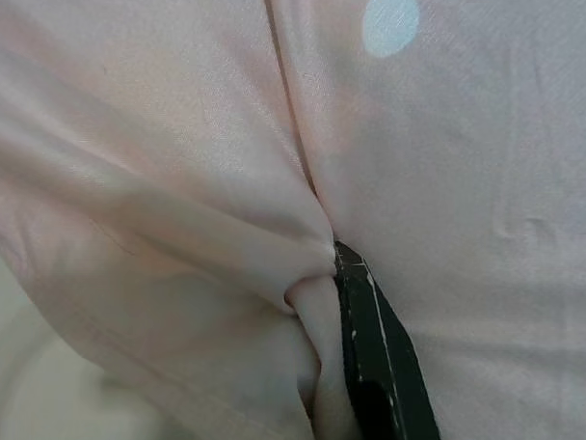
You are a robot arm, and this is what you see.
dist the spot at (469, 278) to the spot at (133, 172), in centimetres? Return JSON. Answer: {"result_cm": 8.1}
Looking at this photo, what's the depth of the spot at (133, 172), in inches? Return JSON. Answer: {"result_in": 3.6}
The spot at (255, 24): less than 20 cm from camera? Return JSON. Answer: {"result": true}
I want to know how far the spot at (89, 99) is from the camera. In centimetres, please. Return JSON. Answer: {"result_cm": 9.5}
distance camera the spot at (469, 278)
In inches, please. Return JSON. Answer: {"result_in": 3.5}
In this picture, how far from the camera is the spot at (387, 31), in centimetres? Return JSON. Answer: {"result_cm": 8.5}
